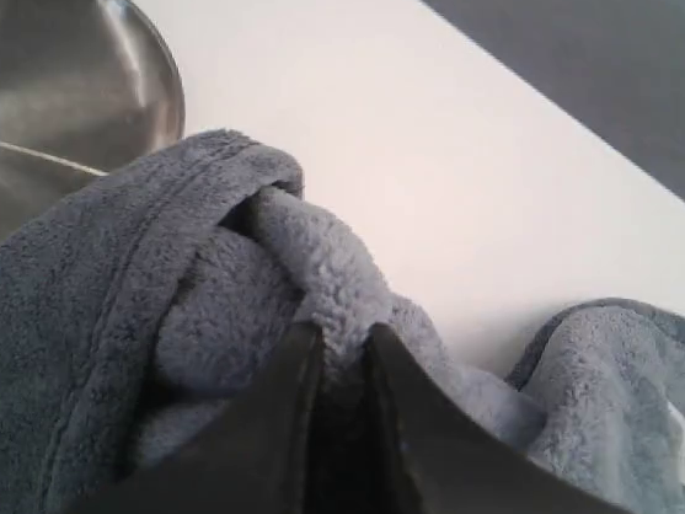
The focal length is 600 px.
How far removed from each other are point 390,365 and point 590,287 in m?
0.298

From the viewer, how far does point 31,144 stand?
12.84 inches

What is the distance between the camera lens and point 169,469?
0.219 feet

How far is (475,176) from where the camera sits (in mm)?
385

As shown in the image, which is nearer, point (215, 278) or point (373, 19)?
point (215, 278)

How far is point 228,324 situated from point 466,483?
76mm

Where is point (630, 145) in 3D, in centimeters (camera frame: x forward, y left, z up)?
(92.1, -43.4, 16.9)

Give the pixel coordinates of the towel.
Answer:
[324,293]

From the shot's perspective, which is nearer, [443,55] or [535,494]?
[535,494]

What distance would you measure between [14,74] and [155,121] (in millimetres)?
85

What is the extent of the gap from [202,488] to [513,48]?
98.2cm

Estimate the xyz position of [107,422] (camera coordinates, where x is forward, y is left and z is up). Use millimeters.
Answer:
(121, 46, -32)

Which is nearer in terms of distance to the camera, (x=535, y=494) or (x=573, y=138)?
(x=535, y=494)

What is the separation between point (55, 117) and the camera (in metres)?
0.336

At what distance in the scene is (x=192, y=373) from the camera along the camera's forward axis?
0.417 feet

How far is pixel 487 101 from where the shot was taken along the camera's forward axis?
0.420 m

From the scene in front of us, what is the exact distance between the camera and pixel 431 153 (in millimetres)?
387

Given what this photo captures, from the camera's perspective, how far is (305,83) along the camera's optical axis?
395mm
